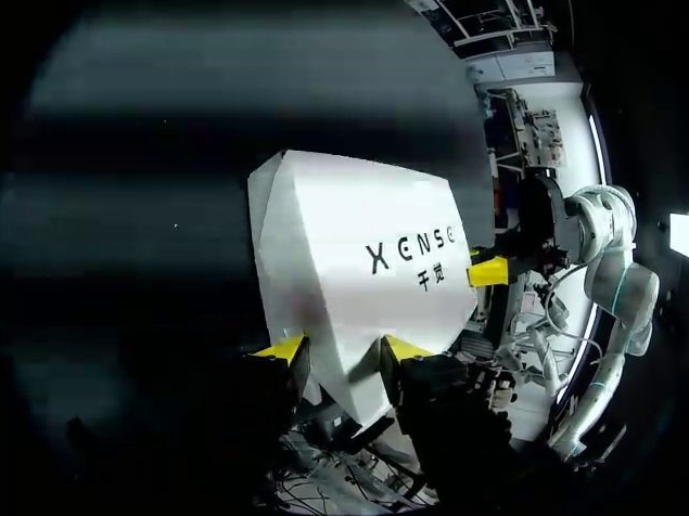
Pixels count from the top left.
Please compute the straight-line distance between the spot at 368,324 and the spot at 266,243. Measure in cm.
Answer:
6.3
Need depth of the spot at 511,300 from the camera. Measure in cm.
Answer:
120.0
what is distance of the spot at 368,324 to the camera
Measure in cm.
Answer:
10.4
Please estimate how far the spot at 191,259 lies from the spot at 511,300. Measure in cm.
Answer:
163.5
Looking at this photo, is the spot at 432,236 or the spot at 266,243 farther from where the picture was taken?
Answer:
spot at 432,236
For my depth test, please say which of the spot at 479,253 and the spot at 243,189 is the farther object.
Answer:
spot at 479,253
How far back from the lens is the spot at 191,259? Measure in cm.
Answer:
10.6
